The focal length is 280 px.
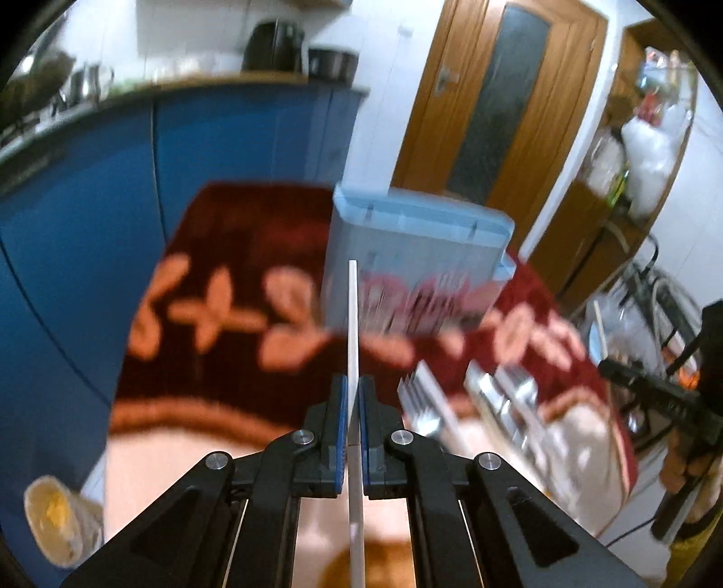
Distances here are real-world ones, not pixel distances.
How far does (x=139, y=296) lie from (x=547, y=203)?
1833mm

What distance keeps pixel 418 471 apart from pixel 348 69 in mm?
1535

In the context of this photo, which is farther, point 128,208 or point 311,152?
point 311,152

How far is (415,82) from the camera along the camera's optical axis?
1.07m

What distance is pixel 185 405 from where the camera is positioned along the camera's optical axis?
0.17 meters

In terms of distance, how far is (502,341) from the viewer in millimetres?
291

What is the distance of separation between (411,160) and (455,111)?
1.266ft

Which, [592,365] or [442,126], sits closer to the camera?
[592,365]

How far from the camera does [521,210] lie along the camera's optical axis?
4.272 ft

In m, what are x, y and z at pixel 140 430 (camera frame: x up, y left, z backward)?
(-0.090, 0.160, -0.147)

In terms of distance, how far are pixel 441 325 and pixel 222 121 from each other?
71.0cm

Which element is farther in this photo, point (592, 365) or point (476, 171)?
point (476, 171)

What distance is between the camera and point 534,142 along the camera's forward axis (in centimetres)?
104.0

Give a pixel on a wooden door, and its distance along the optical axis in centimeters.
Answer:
(497, 91), 94.9 centimeters

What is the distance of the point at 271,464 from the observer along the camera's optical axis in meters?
0.07

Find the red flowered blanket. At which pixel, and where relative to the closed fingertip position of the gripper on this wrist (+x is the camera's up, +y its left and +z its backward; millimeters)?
[235,253], offset (99, 139, -168)

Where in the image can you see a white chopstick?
(353, 326)

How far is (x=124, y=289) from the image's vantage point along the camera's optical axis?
48.4 cm

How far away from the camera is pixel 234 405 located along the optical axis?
0.18m

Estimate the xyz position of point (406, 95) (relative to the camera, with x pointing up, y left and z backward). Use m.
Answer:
(1.128, -0.272, -1.141)

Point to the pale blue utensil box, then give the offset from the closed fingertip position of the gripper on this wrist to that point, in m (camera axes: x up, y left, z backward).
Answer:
[420,244], offset (0.082, -0.049, -0.069)
